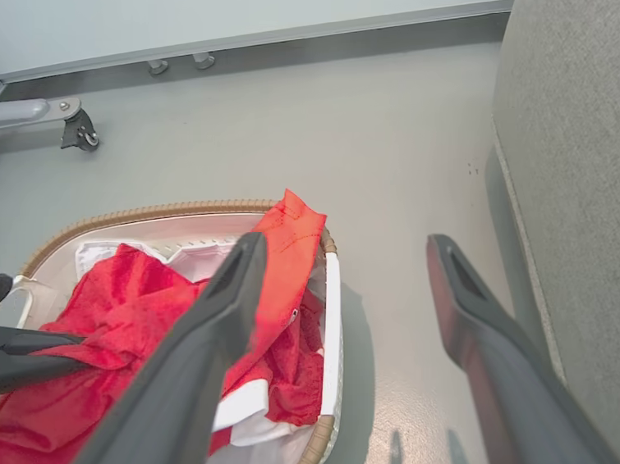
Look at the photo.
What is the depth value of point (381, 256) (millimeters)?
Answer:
Point (381, 256) sits about 464 millimeters away.
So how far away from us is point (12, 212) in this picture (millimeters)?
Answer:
About 649 millimeters from the camera.
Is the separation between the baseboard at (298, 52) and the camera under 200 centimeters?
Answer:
yes
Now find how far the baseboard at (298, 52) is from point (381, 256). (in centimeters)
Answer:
The distance is about 43.4 centimeters.
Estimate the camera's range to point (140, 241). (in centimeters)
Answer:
40.5 centimeters, roughly.
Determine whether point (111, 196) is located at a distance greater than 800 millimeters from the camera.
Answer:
no
